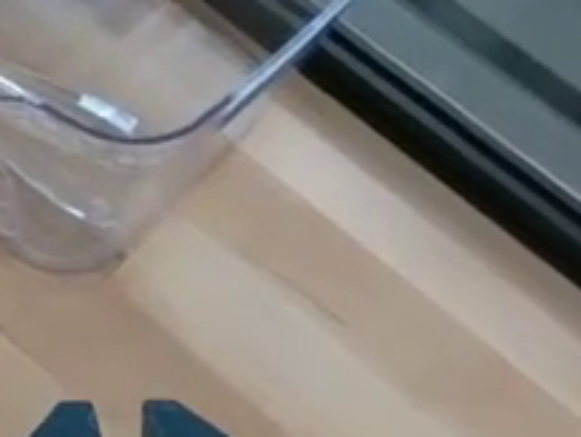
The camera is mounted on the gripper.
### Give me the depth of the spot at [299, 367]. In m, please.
Roughly 0.355 metres

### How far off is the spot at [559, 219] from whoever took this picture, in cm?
Roughly 41.6 centimetres

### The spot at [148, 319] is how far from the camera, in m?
Roughly 0.342 metres

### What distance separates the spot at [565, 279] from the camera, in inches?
Roughly 16.6 inches

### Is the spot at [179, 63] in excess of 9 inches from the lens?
Yes

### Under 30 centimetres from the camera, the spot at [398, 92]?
No

